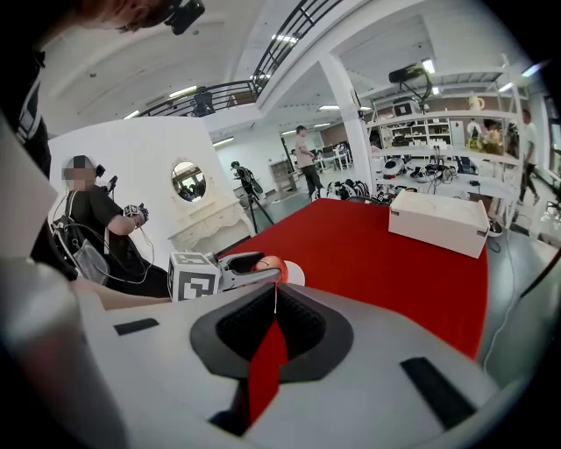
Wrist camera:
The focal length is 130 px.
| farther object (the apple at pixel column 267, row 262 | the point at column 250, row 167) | point at column 250, row 167 |
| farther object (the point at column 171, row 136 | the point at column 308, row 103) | point at column 308, row 103 |
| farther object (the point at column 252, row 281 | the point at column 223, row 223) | point at column 223, row 223 |
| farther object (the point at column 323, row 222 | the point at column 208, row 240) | point at column 208, row 240 |
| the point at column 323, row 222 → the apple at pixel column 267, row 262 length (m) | 0.29 |
